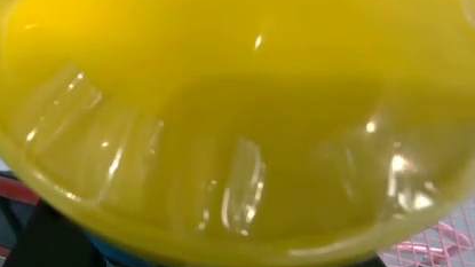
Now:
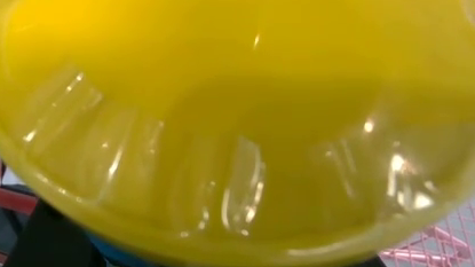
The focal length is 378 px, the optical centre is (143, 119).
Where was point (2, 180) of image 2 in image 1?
out of view
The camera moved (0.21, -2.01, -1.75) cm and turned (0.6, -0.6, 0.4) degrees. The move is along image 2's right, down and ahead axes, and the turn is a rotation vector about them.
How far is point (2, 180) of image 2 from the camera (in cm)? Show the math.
In image 1: out of view, so can't triangulate
Depth by eye: about 74.9 cm
